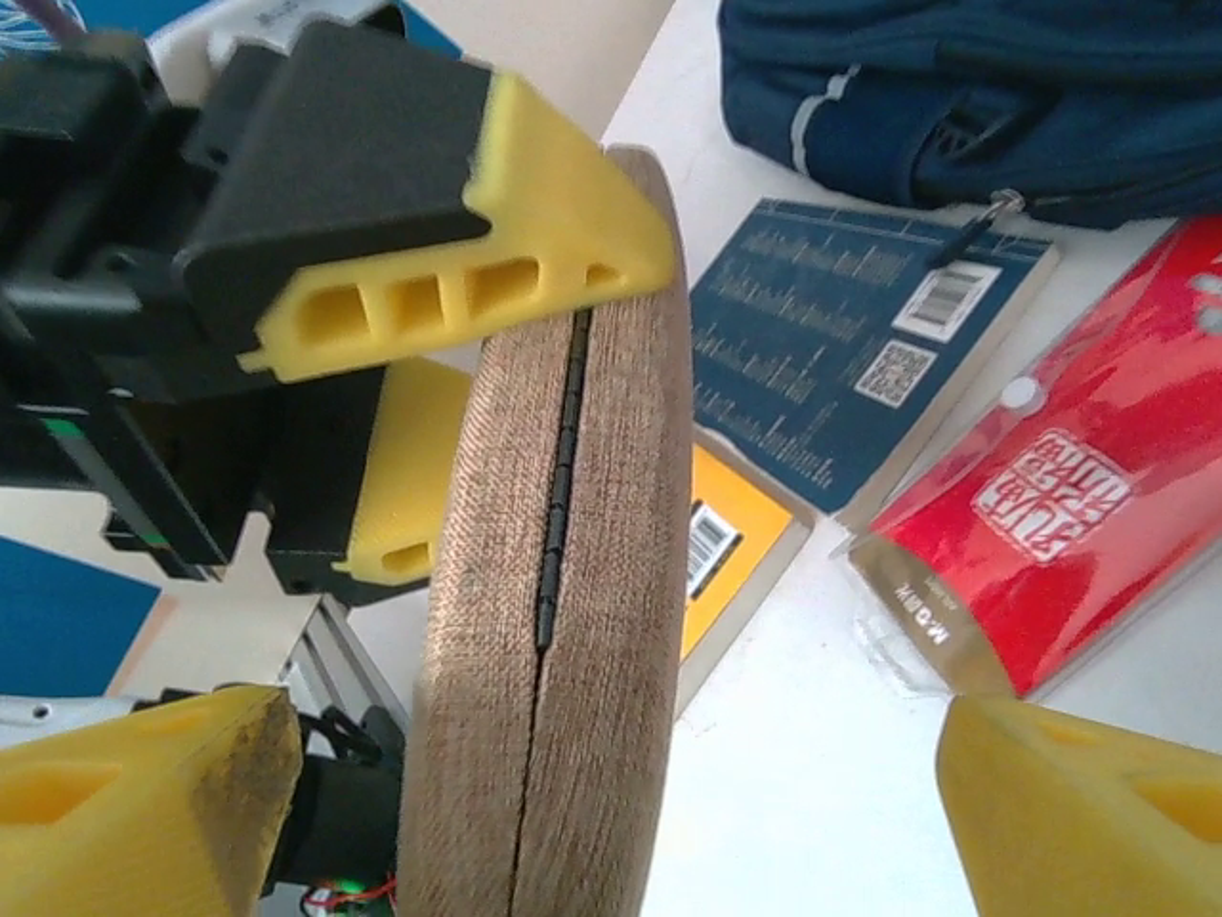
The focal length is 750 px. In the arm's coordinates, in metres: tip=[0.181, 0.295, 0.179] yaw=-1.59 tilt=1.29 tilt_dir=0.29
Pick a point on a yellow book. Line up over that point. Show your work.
Yellow book: pixel (745, 535)
Going straight down, the gripper lands at: (618, 727)
Offset right in the image ≈ -0.082 m (measured parallel to the ground, though from here the point appears right of the landing spot)
Offset up in the image ≈ 0.139 m
Image right, in the arm's axes = (cos(yaw), sin(yaw)) = (cos(-1.59), sin(-1.59)) = (-0.019, -1.000)
Image up, in the arm's axes = (-sin(yaw), cos(yaw)) = (1.000, -0.019)
Move = offset right * image right + offset up * image up = -0.082 * (-0.019, -1.000) + 0.139 * (1.000, -0.019) = (0.141, 0.079) m
New position = tip + move = (0.181, 0.295) + (0.141, 0.079) = (0.322, 0.374) m
Distance to move = sqrt(0.141^2 + 0.079^2) = 0.162 m
Lined up to begin with (within 0.02 m)? 0.162 >= 0.02, so no
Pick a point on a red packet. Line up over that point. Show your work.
Red packet: pixel (1079, 495)
Going straight down, the gripper lands at: (618, 727)
Offset right in the image ≈ 0.034 m
Offset up in the image ≈ 0.101 m
Image right, in the arm's axes = (cos(yaw), sin(yaw)) = (cos(-1.59), sin(-1.59)) = (-0.019, -1.000)
Image up, in the arm's axes = (-sin(yaw), cos(yaw)) = (1.000, -0.019)
Move = offset right * image right + offset up * image up = 0.034 * (-0.019, -1.000) + 0.101 * (1.000, -0.019) = (0.100, -0.036) m
New position = tip + move = (0.181, 0.295) + (0.100, -0.036) = (0.281, 0.259) m
Distance to move = sqrt(0.100^2 + (-0.036)^2) = 0.106 m
Lined up to begin with (within 0.02 m)? 0.106 >= 0.02, so no
